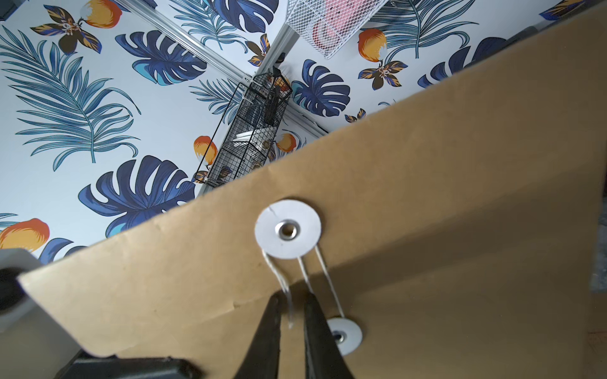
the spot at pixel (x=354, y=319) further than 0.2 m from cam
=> Nope
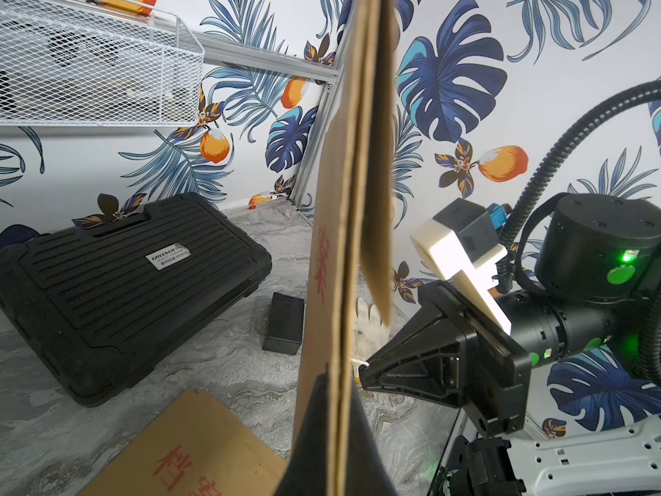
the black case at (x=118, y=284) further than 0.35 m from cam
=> Yep
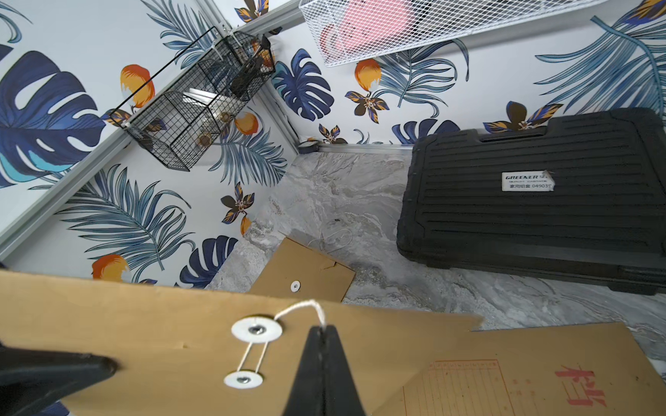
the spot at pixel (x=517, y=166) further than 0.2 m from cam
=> Yep
